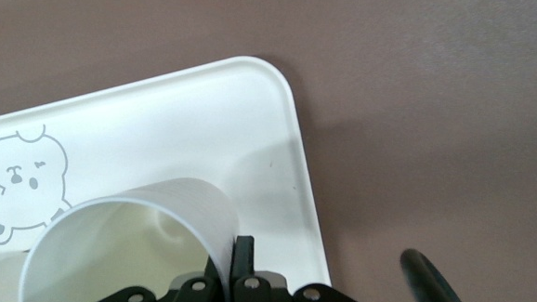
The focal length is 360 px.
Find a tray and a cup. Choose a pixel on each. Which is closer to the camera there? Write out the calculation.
Tray: at (216, 123), depth ≈ 25.2 cm
Cup: at (146, 236), depth ≈ 20.5 cm
Compare the depths: 20.5 < 25.2
Closer to the camera: cup
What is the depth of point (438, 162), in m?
0.229
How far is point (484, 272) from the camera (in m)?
0.229
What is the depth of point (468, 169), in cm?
22.5
